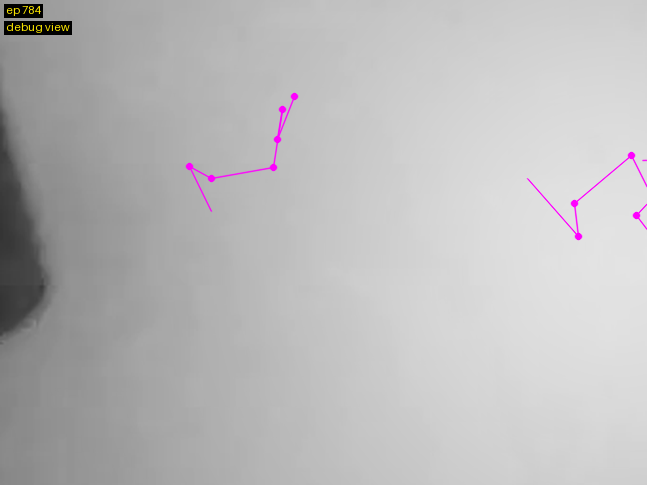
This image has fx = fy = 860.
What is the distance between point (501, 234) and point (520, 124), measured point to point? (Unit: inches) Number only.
0.9
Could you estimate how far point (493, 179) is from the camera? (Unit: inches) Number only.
6.6
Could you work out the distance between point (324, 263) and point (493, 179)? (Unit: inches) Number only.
1.5
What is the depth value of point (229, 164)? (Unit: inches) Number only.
6.5
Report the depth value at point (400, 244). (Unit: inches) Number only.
6.8
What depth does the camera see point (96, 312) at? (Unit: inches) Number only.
6.8
